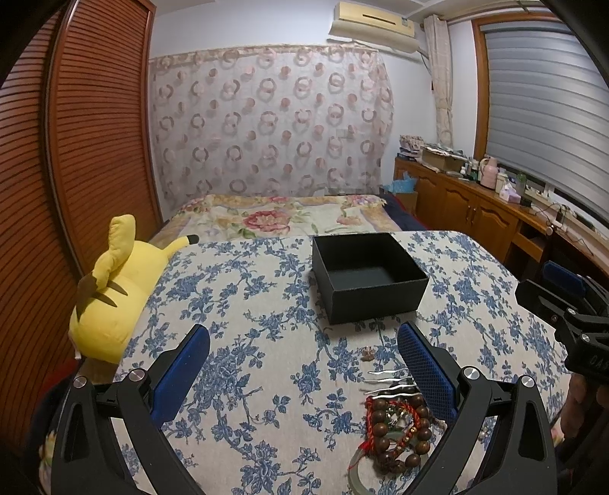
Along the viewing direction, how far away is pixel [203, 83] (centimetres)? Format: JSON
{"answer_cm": 151.2}

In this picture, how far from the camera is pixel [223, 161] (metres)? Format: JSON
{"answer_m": 1.945}

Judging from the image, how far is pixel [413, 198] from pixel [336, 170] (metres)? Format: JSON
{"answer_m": 0.791}

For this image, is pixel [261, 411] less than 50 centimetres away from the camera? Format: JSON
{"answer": true}

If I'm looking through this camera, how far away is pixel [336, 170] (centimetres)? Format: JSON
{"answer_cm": 216.4}

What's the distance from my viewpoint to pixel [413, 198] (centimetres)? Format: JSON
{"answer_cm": 187.4}

